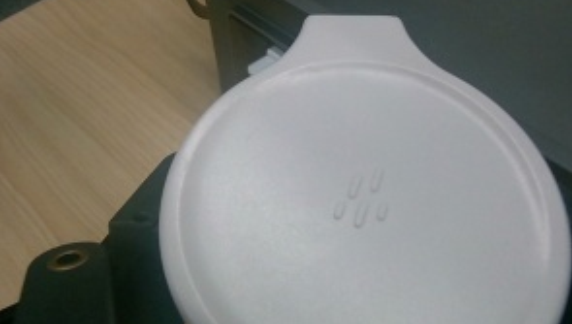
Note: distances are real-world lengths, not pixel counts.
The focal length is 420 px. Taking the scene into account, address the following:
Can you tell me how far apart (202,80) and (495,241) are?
1.322 feet

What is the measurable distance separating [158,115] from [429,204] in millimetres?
379

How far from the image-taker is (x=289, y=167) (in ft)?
0.267

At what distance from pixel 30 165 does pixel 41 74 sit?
0.117 metres

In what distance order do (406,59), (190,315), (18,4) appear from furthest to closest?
(18,4) → (406,59) → (190,315)

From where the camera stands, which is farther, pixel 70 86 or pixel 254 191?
pixel 70 86

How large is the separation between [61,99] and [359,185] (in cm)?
43.8

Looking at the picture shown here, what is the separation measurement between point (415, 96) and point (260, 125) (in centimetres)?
3.3

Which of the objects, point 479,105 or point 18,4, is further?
point 18,4

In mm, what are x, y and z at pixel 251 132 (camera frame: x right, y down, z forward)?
(-7, -6, 85)

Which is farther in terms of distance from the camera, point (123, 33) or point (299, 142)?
point (123, 33)

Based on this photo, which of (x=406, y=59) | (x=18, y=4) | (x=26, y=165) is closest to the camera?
(x=406, y=59)

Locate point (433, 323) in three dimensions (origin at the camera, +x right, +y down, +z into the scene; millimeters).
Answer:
(24, 26, 68)

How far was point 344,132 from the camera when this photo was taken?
84mm

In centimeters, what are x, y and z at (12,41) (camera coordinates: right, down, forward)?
(-31.2, -13.8, 48.5)

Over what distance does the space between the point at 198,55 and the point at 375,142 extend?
0.413m

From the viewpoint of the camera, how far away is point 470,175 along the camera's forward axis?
0.263 feet

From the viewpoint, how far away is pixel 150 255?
0.261ft

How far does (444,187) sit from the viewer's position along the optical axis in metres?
0.079

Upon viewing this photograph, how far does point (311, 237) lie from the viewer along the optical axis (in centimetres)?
7.5

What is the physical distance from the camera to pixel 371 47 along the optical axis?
103 millimetres

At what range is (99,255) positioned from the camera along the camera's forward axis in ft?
0.246

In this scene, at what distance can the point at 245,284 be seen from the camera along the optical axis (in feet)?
0.235
